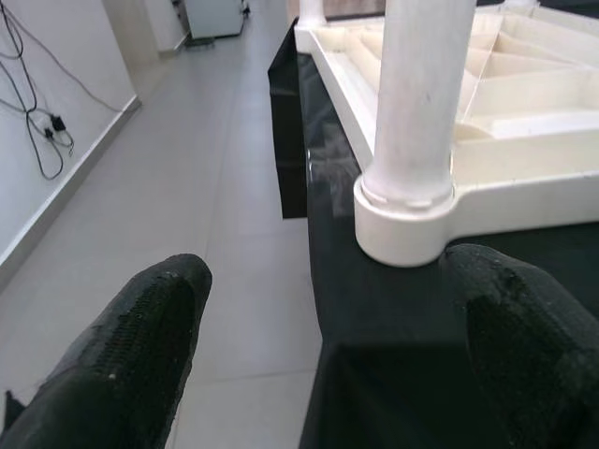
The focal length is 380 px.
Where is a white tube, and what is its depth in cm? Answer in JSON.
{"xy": [427, 32], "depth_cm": 16.1}
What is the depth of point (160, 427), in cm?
6.6
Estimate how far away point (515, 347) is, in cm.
7.0
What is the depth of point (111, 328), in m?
0.067
